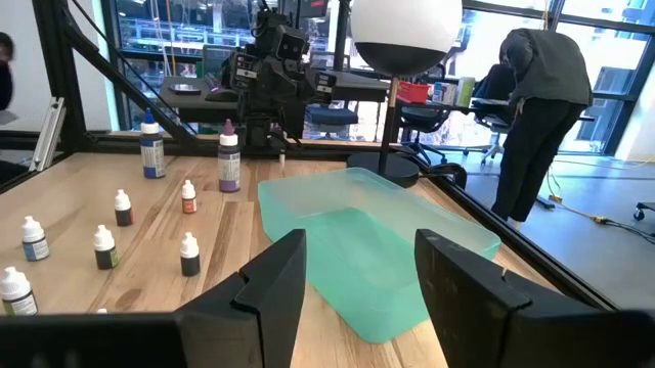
Gripper shoves the round cap seen at (103,239) sideways, camera view: which way does it go, right or left? Answer in JSON.
=> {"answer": "left"}
Should a hand pushing the round cap seen at (103,239) toward the gripper rest on its left side, camera's view? Answer in JSON.
=> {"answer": "yes"}
Scanning the photo from its right edge to its left, does the centre come after or before the bottle seen at (35,243)? Answer in JSON.
=> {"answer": "before"}
